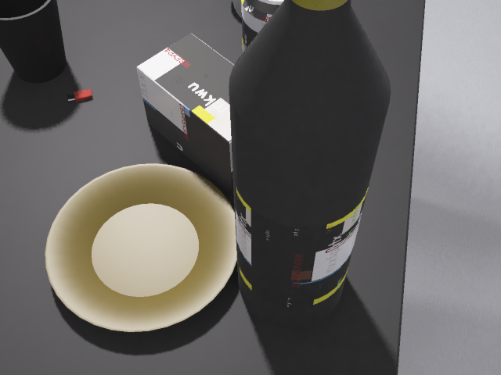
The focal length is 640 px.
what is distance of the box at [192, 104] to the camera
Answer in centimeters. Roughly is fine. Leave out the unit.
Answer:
55
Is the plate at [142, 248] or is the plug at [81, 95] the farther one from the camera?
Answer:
plug
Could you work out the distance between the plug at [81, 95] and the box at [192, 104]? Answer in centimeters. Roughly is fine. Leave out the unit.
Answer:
16
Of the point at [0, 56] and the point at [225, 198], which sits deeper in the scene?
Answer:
point at [0, 56]
